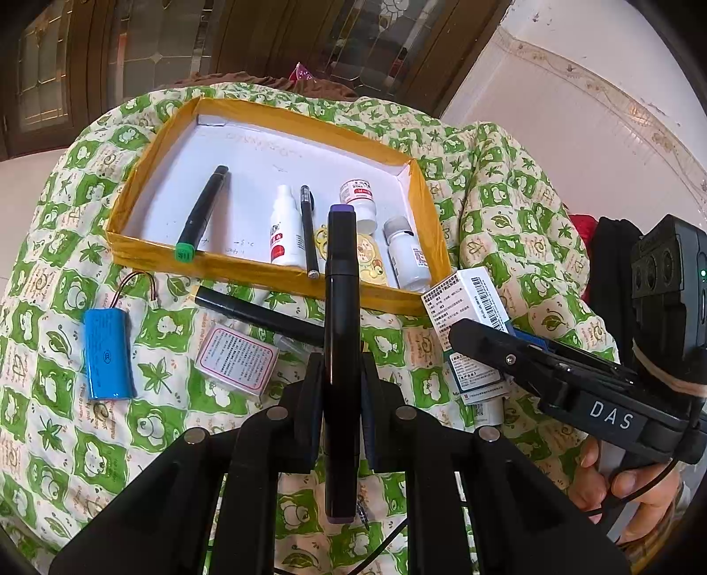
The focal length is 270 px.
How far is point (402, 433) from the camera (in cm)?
7.2
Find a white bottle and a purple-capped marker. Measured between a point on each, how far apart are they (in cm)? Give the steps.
White bottle: pixel (407, 256), depth ~ 26.4 cm
Purple-capped marker: pixel (339, 274), depth ~ 11.4 cm
Difference across the image ~ 7.2 cm
Depth difference = 26.4 - 11.4 = 15.0 cm
Distance = sqrt(difference across the image**2 + depth difference**2) = sqrt(7.2**2 + 15.0**2) = 16.6 cm
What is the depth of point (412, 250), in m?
0.267
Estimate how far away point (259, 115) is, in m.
0.283
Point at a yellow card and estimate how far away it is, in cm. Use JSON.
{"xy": [371, 261], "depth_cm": 25.3}
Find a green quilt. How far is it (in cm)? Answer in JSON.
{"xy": [507, 186], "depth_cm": 29.3}
